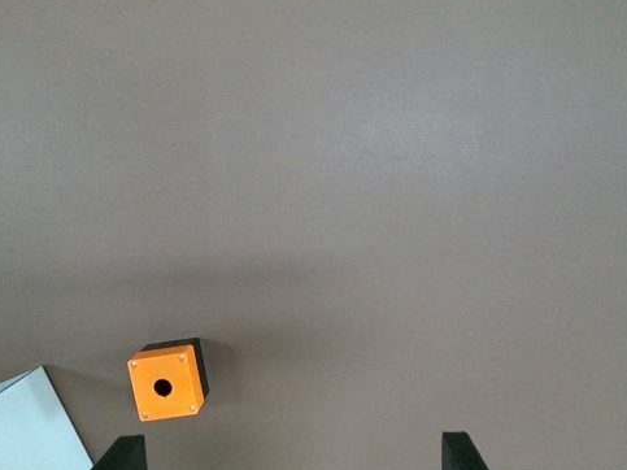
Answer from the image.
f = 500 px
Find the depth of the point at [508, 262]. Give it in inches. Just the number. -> 24.7
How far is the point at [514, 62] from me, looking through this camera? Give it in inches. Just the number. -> 23.7
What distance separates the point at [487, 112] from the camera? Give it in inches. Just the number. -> 24.0
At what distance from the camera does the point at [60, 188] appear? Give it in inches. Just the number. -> 25.1
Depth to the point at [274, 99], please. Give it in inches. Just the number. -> 24.3
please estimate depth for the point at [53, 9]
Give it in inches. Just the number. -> 24.2
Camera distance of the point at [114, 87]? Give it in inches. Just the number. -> 24.5
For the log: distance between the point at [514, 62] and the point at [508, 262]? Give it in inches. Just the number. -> 9.6
